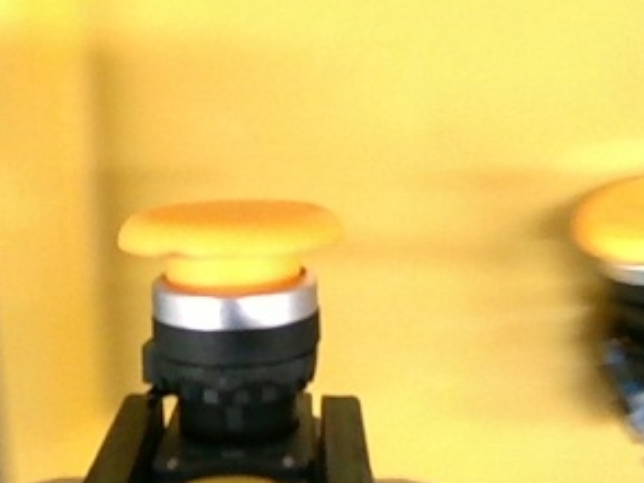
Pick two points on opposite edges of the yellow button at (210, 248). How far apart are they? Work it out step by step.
Physical span ≈ 3.6 cm
Edge pixels: (121, 248), (324, 248)
Span in pixels = 324 - 121 = 203 px
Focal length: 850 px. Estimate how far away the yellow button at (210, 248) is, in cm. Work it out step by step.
Distance = focal length · physical span / span in pixels = 850 · 3.6 / 203 = 15.1 cm
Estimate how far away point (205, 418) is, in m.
0.140
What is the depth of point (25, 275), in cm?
23.5
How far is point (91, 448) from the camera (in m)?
0.270
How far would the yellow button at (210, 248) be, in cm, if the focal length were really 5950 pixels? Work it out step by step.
Distance = focal length · physical span / span in pixels = 5950 · 3.6 / 203 = 105.5 cm
